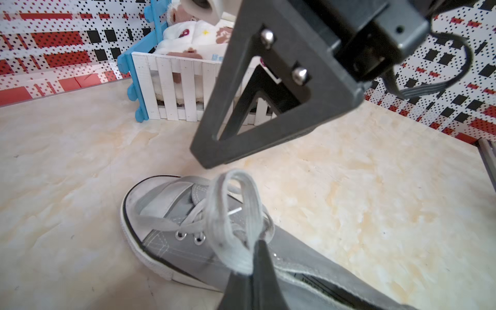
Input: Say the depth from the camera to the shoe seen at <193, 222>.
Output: 149 millimeters.
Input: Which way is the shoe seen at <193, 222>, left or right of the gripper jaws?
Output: Left, judging by the image.
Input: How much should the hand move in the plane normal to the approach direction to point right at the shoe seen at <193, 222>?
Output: You'd move 48 millimeters left and 28 millimeters down.
